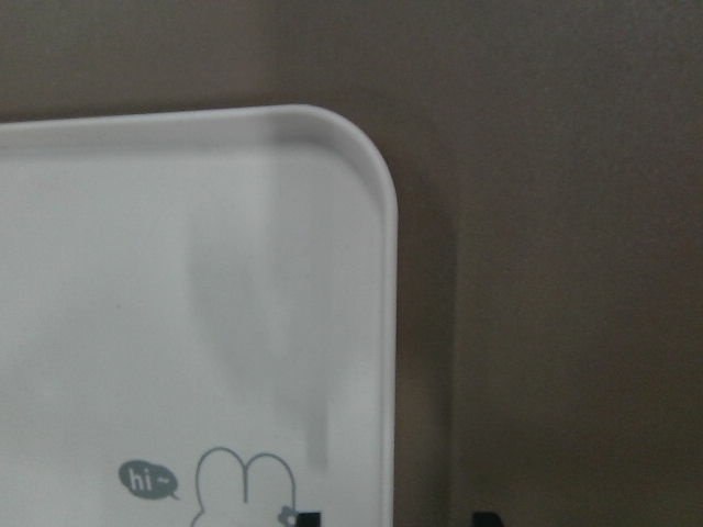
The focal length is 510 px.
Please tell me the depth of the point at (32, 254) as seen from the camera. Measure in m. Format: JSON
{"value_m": 0.221}
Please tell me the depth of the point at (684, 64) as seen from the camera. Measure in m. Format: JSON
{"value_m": 0.144}
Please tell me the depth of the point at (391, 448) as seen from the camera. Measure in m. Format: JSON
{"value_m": 0.177}
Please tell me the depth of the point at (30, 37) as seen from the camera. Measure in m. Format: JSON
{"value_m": 0.216}
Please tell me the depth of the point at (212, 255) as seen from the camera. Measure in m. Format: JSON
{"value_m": 0.195}
